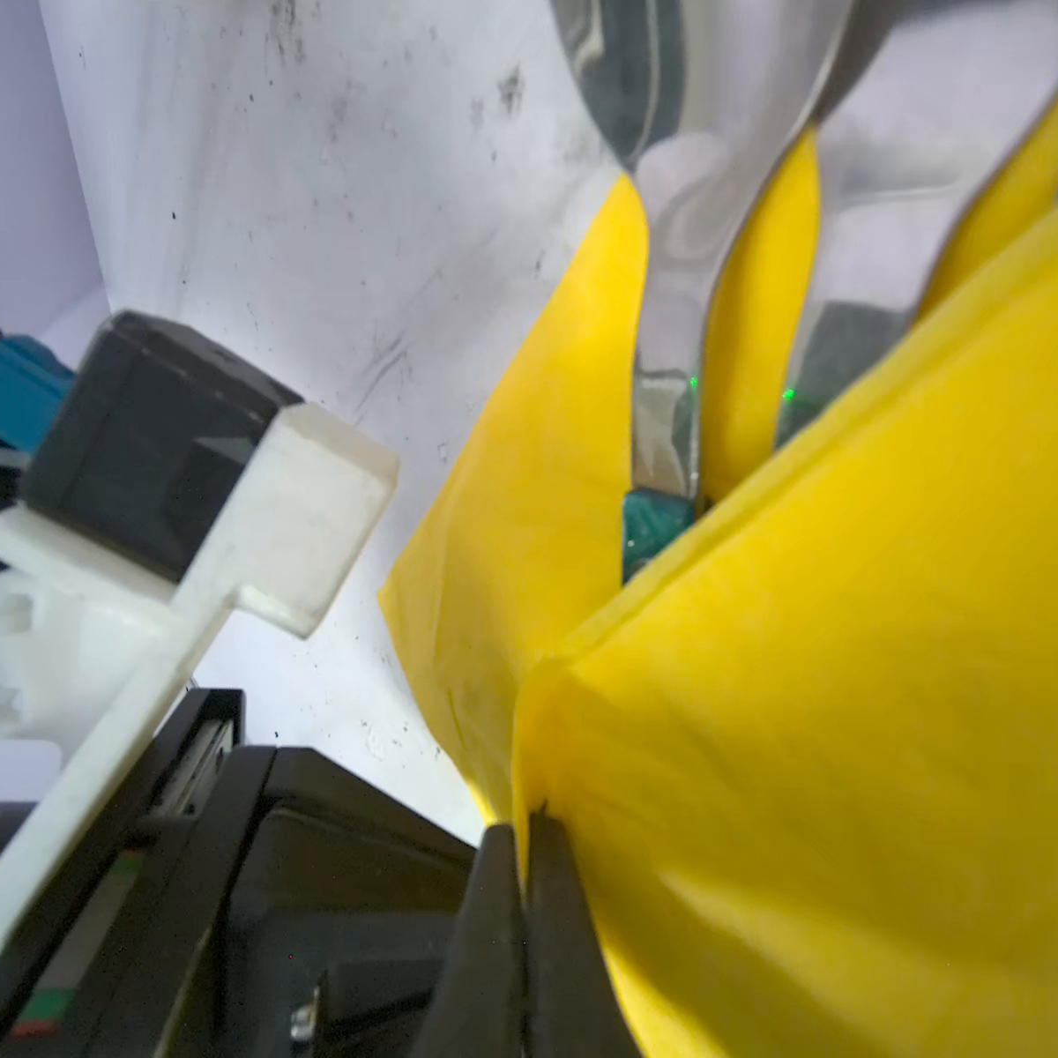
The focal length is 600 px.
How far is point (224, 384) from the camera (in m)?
0.086
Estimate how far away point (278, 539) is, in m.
0.089
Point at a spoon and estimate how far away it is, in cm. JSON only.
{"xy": [972, 63], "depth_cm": 5.5}
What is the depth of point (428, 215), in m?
0.129
